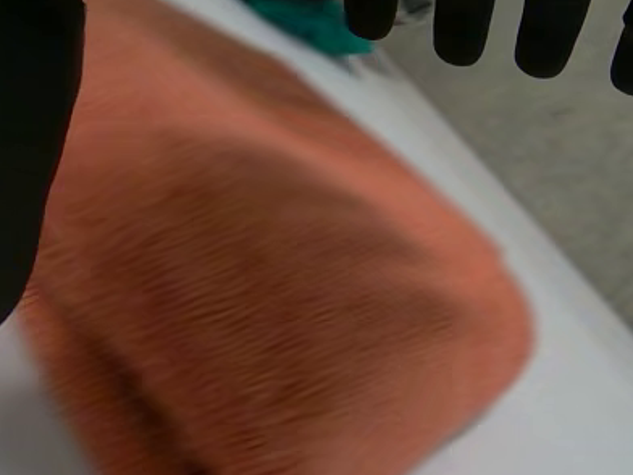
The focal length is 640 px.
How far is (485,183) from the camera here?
0.691m

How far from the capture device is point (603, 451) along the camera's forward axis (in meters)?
0.335

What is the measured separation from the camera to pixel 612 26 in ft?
2.306

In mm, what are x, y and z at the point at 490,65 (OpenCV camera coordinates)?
(215, -212, 798)

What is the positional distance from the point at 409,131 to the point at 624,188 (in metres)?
0.248

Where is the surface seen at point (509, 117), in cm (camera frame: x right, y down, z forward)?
(23.3, -14.4, 77.1)

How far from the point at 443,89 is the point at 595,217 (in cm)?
26.9

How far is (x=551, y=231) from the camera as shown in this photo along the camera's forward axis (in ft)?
2.342

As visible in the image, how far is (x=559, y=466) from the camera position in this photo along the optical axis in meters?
0.287

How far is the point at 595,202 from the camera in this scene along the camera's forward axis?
687 mm

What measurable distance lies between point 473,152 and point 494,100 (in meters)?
0.067

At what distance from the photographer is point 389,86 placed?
732 millimetres

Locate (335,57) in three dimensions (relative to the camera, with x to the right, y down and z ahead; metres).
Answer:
(0.019, -0.173, 0.631)

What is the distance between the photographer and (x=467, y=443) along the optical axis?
0.248 metres

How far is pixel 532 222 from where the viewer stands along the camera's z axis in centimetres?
72.2

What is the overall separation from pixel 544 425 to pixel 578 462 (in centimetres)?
2.4

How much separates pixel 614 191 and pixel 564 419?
1.368 ft
